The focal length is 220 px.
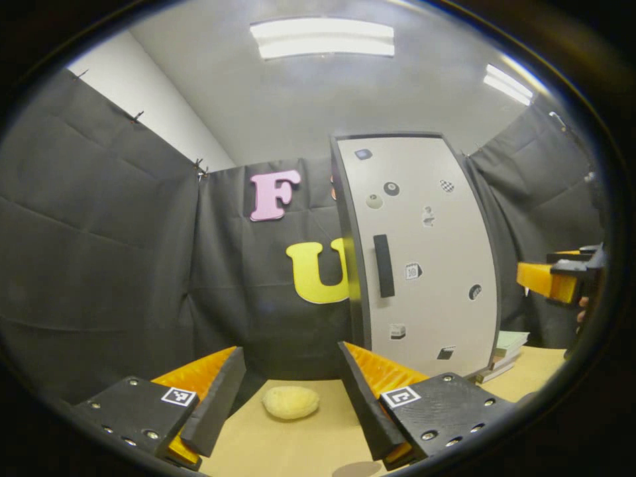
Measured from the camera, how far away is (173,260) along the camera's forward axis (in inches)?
34.94

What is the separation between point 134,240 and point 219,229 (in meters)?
0.515

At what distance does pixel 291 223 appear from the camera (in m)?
1.146

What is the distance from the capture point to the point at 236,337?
0.892 m

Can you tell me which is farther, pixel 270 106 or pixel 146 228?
pixel 270 106

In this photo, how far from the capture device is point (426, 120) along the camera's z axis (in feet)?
6.759

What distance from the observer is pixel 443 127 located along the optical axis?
2.098 meters

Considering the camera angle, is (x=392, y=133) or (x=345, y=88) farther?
(x=345, y=88)

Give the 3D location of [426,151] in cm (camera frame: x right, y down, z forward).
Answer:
(40.4, -35.2, 63.4)

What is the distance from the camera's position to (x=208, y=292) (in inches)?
37.38

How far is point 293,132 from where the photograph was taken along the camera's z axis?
8.092 feet

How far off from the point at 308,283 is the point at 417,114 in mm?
2603

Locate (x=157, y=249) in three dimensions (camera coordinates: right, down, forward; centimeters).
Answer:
(-76.2, 5.8, 80.0)

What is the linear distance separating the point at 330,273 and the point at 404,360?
2.022 feet

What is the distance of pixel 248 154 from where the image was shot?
9.164 ft

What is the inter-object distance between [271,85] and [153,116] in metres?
1.272

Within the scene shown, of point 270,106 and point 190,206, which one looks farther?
point 270,106

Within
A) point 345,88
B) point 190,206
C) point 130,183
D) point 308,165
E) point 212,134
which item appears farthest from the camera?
point 212,134

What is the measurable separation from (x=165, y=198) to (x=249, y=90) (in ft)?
5.752

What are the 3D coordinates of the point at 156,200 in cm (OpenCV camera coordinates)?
(-82.7, -23.2, 84.5)

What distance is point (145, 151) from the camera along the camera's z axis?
2.444 feet

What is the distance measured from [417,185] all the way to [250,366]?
114.5 cm

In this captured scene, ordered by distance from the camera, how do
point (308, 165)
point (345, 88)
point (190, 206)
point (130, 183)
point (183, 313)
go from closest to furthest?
point (130, 183) < point (183, 313) < point (190, 206) < point (308, 165) < point (345, 88)
